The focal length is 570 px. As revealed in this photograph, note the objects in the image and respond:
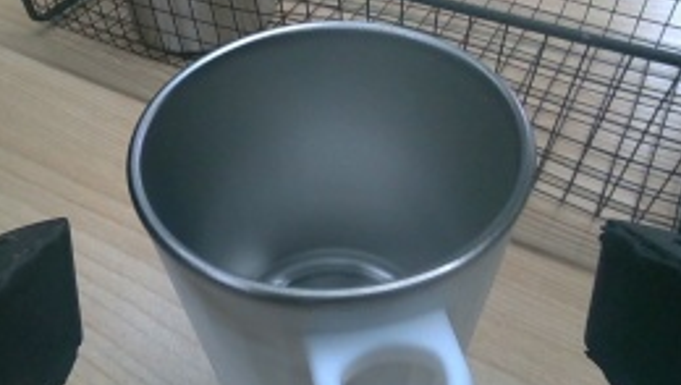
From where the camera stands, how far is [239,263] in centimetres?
18.7

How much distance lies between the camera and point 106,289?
0.217 m

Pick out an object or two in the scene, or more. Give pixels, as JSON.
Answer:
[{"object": "white mug", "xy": [336, 276]}]

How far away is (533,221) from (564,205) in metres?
0.016

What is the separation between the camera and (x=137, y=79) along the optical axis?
308 millimetres

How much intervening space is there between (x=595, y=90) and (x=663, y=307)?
237 mm

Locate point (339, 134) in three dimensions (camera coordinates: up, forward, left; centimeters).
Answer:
(1.8, 17.6, 0.1)

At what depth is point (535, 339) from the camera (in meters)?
0.203

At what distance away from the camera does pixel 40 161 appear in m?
0.266

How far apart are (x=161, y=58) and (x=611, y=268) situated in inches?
11.41

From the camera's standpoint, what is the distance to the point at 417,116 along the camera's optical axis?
0.162 metres

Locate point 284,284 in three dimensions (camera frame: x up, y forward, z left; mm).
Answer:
(-34, 207, 21)

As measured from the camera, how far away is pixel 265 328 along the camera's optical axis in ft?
0.343

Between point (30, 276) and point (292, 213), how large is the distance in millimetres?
127

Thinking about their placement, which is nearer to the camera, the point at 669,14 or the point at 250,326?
the point at 250,326

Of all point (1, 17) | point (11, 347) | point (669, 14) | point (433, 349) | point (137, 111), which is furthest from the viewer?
point (1, 17)

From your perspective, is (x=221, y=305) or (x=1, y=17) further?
(x=1, y=17)

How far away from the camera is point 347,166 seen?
18.4cm
